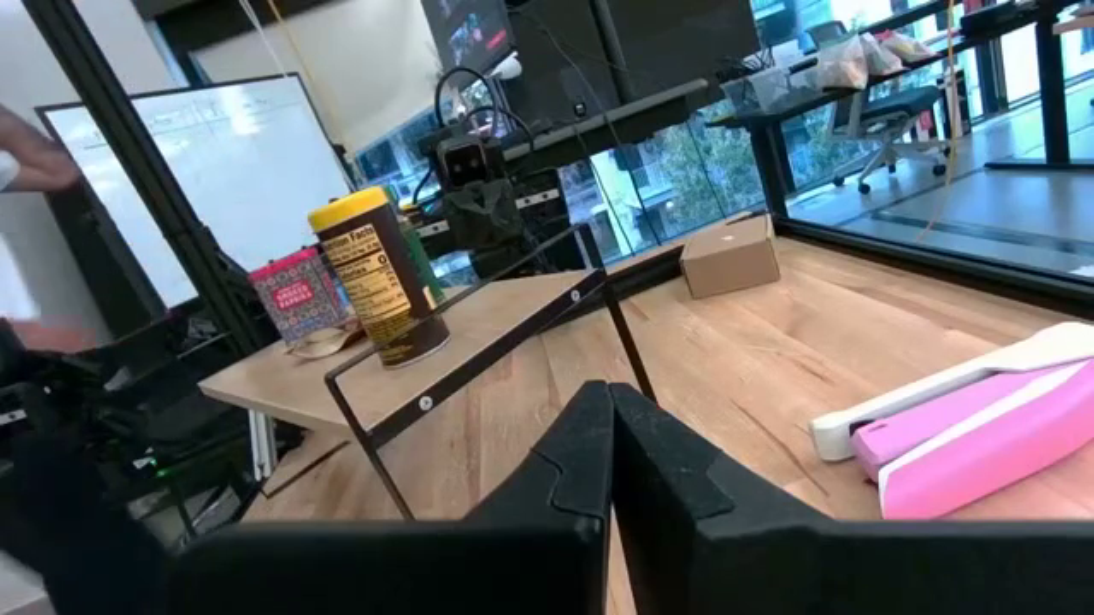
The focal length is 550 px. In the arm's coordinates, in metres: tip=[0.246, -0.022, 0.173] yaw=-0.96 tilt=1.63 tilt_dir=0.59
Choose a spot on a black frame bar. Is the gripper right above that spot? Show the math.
Black frame bar: pixel (419, 404)
Where the gripper would land: below the image
Error right in the image ≈ -0.100 m
Error up in the image ≈ 0.149 m
Image right, in the arm's axes = (cos(yaw), sin(yaw)) = (cos(-0.96), sin(-0.96)) = (0.574, -0.819)
Image up, in the arm's axes = (-sin(yaw), cos(yaw)) = (0.819, 0.574)
Move = error right · image right + error up · image up = -0.100 · (0.574, -0.819) + 0.149 · (0.819, 0.574) = (0.065, 0.167) m
Target = tip + move = (0.246, -0.022) + (0.065, 0.167) = (0.311, 0.145) m
Length of the move = √(0.065² + 0.167²) = 0.179 m
Lined up (within 0.02 m)? 0.179 ≥ 0.02, so no
